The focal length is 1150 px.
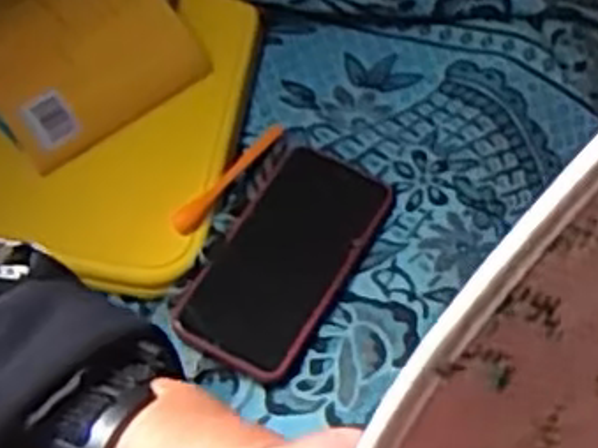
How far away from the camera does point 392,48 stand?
825 mm

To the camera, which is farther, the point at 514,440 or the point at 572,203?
the point at 514,440

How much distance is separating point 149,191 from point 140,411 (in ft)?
1.357

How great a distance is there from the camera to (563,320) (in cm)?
20.3

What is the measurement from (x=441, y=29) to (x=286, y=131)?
13.6 centimetres

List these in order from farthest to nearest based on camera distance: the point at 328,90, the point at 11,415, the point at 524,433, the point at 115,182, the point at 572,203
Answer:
the point at 328,90 > the point at 115,182 > the point at 11,415 > the point at 524,433 > the point at 572,203

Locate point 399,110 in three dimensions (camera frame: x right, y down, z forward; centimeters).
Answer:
(6.9, -7.8, 79.4)

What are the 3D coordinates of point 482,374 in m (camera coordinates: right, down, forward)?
(0.032, 0.027, 0.201)

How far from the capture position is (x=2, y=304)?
354 millimetres

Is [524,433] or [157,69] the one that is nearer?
[524,433]

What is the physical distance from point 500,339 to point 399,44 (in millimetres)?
644

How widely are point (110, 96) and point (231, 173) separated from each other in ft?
0.315

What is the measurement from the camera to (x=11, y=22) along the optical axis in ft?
2.499

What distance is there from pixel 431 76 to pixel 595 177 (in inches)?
24.53

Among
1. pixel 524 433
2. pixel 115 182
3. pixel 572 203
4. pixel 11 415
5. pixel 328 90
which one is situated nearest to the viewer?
pixel 572 203

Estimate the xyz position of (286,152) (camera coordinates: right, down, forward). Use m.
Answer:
(-0.008, -0.049, 0.785)

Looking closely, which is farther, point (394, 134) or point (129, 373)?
point (394, 134)

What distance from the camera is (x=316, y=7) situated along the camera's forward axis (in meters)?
0.839

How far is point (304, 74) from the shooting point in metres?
0.821

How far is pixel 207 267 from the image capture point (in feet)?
2.374

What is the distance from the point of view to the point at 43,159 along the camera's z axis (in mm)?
736

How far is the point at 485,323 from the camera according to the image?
196 millimetres

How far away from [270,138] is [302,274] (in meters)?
0.117
